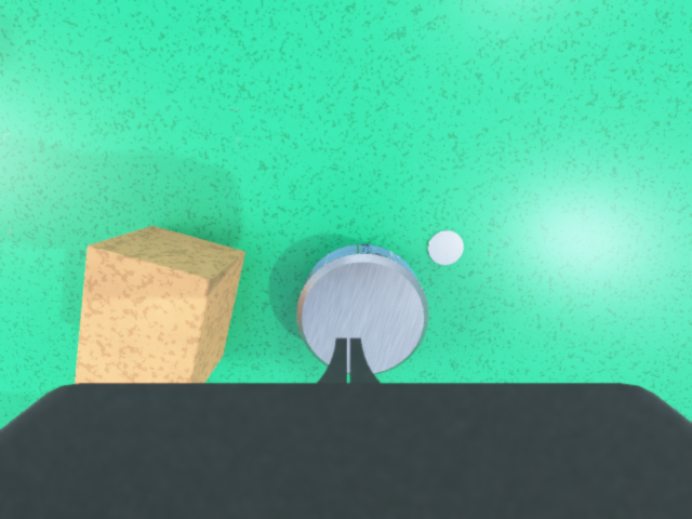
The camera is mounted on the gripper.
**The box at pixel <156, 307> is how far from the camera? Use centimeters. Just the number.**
19.0

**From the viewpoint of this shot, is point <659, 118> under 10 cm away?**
nope

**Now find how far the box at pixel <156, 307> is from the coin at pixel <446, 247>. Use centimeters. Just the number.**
18.3

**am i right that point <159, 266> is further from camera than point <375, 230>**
nope

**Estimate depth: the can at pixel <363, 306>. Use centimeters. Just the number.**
21.8

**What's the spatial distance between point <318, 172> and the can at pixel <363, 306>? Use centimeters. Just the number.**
9.3

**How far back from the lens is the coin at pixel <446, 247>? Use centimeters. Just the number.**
24.0

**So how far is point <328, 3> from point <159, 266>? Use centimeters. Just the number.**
17.9

